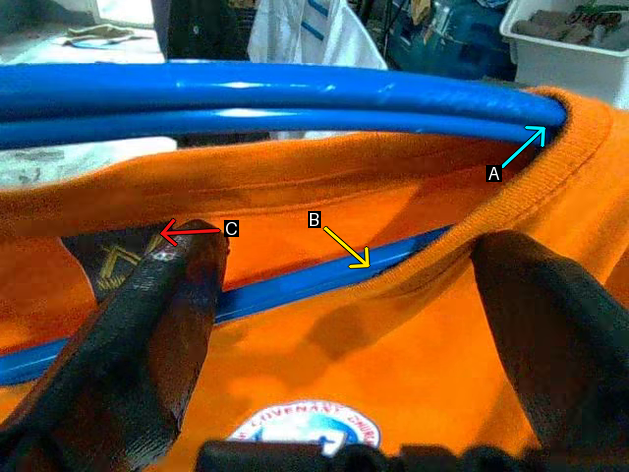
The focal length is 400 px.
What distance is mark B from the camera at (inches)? 4 inches
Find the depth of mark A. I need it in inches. 3 inches
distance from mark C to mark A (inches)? 4 inches
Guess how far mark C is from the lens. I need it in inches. 4 inches
